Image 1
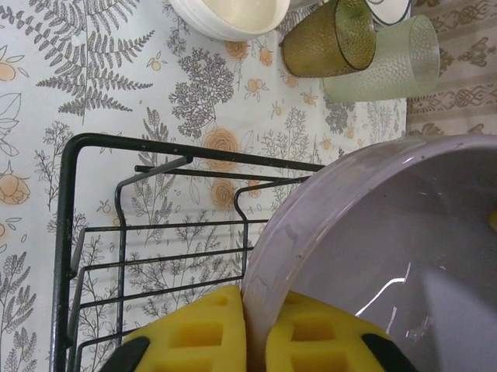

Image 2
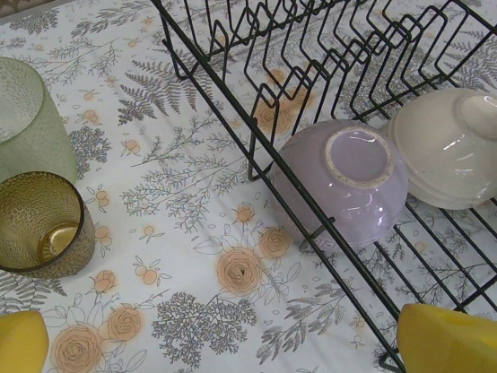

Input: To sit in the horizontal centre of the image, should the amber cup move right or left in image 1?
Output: left
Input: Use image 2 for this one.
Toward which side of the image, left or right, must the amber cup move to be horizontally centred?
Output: right
